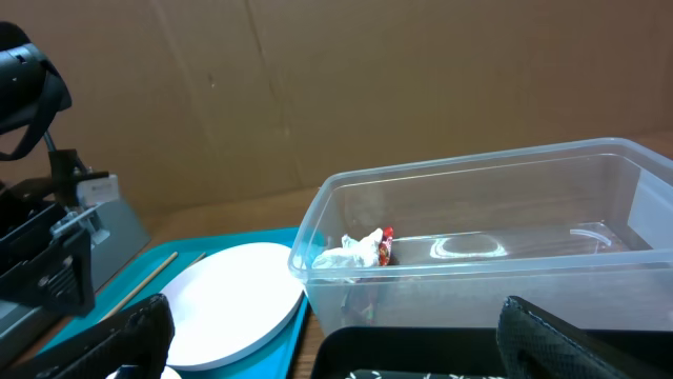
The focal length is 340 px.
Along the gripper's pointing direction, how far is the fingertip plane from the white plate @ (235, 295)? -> Approx. 244 mm.
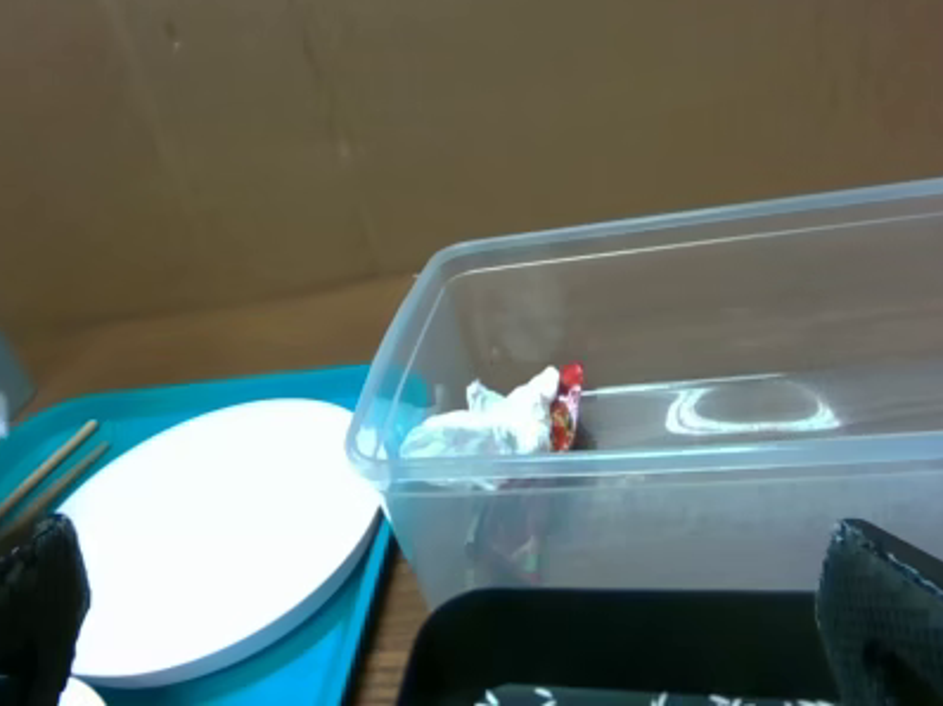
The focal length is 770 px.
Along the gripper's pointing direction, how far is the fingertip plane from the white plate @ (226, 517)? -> Approx. 244 mm.
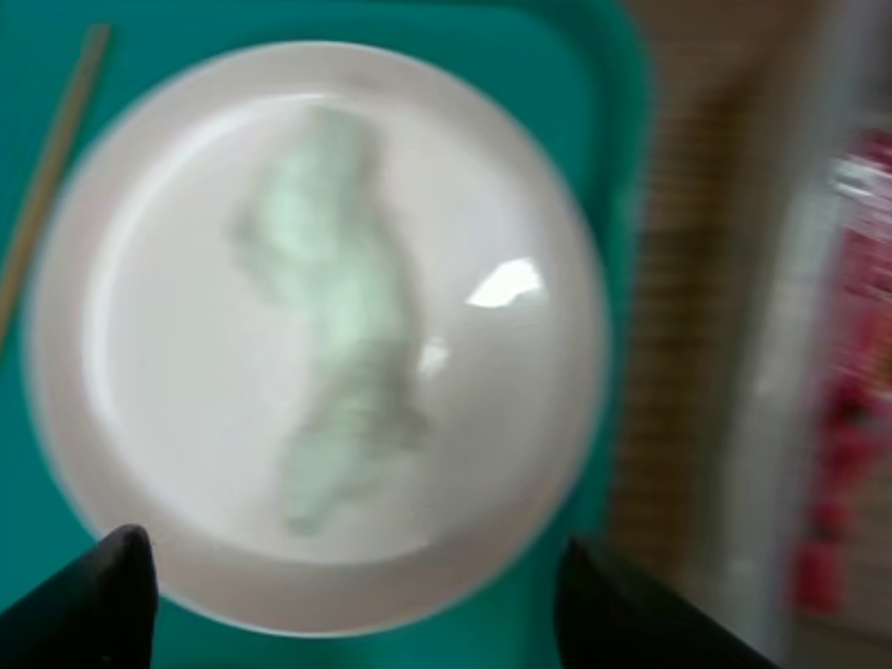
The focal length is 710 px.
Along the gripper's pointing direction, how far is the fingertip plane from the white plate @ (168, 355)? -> Approx. 144 mm.
